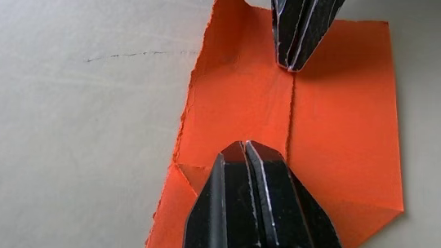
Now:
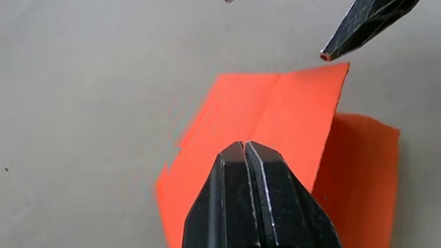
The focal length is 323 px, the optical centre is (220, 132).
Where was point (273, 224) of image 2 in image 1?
on the gripper
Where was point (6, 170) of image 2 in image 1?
out of view
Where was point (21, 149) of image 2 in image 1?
out of view
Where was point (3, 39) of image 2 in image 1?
out of view
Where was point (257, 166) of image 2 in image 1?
on the gripper
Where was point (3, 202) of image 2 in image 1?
out of view
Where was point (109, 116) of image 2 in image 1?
out of view
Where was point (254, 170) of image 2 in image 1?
on the gripper
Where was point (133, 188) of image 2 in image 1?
out of view
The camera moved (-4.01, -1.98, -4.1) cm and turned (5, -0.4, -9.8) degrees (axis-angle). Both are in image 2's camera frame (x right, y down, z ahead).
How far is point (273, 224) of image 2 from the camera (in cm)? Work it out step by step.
Same point in image 1: it moves with the camera, so can't triangulate
Depth by eye ≈ 6.0 cm
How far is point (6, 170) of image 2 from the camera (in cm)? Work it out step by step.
Same point in image 1: out of view, so can't triangulate
Depth by eye ≈ 15.4 cm
